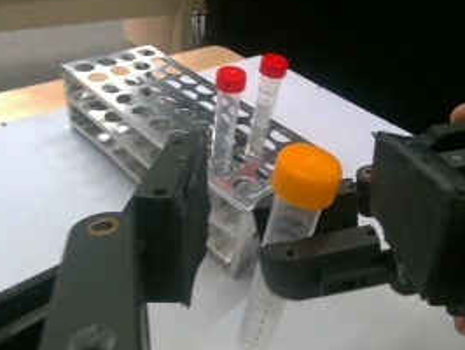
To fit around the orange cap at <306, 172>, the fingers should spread 0.020 m.
